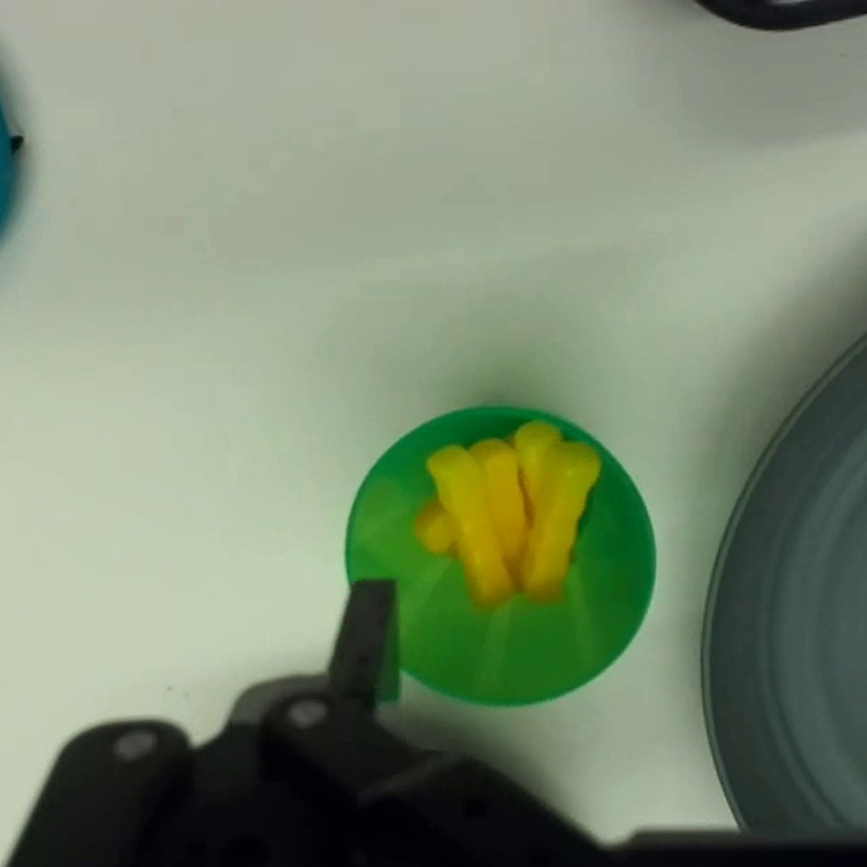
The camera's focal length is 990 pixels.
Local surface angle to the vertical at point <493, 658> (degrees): 34
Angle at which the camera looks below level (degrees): 77
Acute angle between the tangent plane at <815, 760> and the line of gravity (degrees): 61
